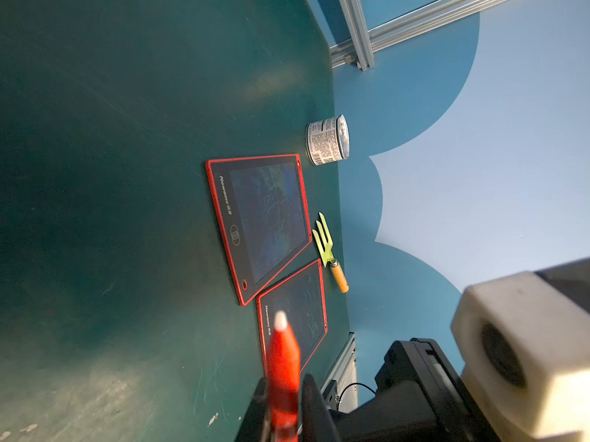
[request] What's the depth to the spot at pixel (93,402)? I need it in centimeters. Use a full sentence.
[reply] The spot at pixel (93,402) is at a depth of 13.0 centimeters.
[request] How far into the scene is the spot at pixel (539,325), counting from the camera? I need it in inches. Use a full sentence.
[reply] The spot at pixel (539,325) lies at roughly 2.5 inches from the camera.
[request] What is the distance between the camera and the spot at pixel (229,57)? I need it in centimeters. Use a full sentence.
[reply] The estimated depth of the spot at pixel (229,57) from the camera is 27.1 centimeters.
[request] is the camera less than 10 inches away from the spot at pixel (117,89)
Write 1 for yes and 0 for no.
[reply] 1
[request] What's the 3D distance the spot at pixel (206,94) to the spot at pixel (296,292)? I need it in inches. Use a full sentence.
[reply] The real-world distance between the spot at pixel (206,94) and the spot at pixel (296,292) is approximately 10.6 inches.
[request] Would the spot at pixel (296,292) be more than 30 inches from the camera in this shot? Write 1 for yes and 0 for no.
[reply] 0
